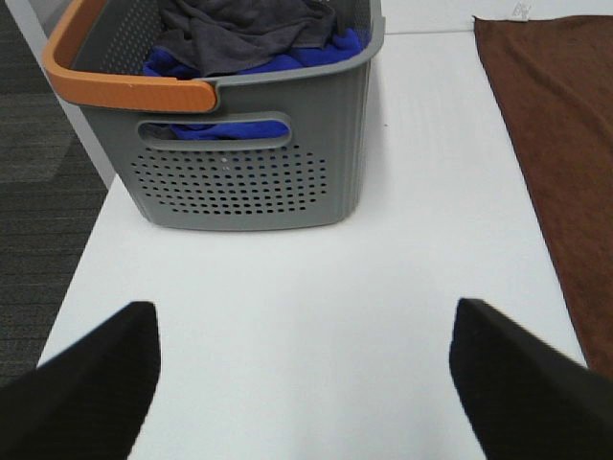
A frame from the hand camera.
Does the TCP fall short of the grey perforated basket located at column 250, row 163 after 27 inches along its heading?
no
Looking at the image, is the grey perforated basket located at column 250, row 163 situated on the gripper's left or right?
left
